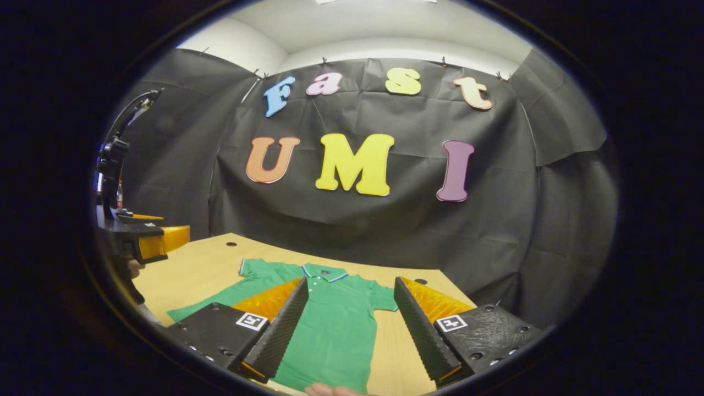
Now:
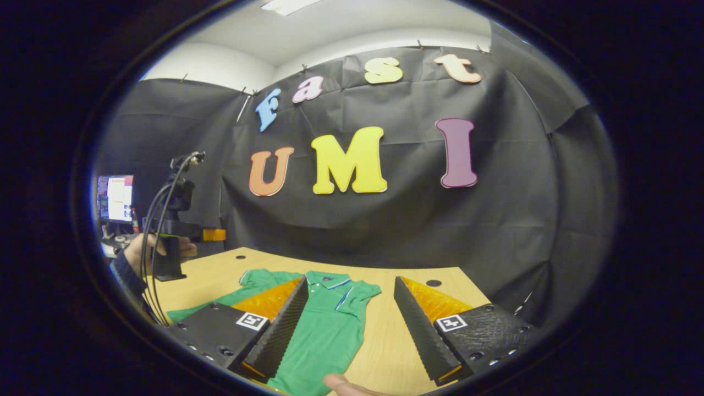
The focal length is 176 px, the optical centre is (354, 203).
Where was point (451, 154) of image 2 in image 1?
[450, 172]
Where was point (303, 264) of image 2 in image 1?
[297, 255]
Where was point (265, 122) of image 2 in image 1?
[272, 109]
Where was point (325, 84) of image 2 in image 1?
[343, 82]
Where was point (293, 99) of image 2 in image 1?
[308, 91]
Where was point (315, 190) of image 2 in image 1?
[318, 185]
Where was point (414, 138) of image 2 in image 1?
[421, 152]
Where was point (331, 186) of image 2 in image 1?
[335, 183]
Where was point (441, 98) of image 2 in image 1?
[451, 119]
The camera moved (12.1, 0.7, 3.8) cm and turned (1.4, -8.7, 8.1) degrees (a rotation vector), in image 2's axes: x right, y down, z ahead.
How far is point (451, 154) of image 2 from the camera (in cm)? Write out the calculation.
Match in image 1: (450, 172)
Lens distortion: too large to triangulate
Depth by eye ~ 56.6 cm
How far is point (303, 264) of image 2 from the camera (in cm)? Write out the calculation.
Match in image 1: (297, 255)
Lens distortion: too large to triangulate
Depth by eye ~ 71.2 cm
